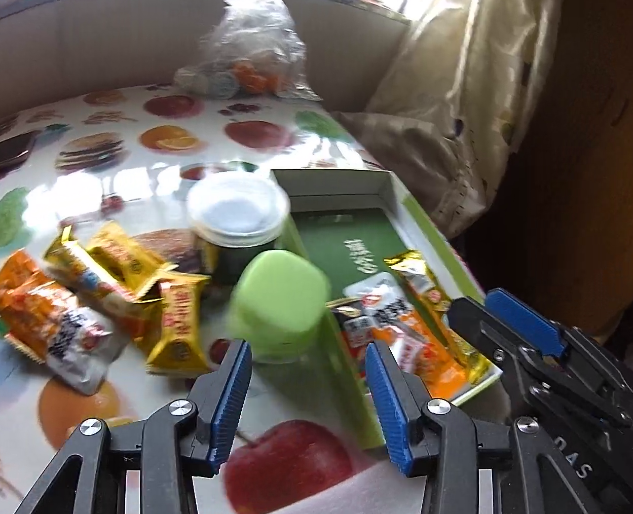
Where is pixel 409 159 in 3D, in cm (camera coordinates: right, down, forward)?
(20.2, -21.3, 63.8)

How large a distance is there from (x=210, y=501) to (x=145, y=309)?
0.13 m

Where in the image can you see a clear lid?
[237, 222]

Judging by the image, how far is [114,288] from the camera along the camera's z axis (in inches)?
7.04

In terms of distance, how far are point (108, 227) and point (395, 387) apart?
0.25 metres

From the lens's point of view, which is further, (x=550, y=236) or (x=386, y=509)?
(x=550, y=236)

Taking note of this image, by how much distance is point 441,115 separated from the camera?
64.3 centimetres

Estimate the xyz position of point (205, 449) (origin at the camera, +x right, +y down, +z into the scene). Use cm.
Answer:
(-2.7, 4.8, 6.4)

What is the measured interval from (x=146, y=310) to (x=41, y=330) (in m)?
0.08

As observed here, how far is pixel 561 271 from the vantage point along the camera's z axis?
2.307 ft

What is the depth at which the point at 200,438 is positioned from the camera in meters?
0.07

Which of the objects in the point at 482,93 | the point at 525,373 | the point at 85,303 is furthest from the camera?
the point at 482,93

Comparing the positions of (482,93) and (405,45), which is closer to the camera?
(482,93)

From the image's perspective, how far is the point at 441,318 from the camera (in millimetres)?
247

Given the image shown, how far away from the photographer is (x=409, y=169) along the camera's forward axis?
64.3cm

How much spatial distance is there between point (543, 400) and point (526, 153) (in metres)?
0.92

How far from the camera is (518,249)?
2.743 ft

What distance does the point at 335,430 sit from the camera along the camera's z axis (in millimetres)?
186

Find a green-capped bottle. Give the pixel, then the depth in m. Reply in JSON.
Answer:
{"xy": [281, 306], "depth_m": 0.164}
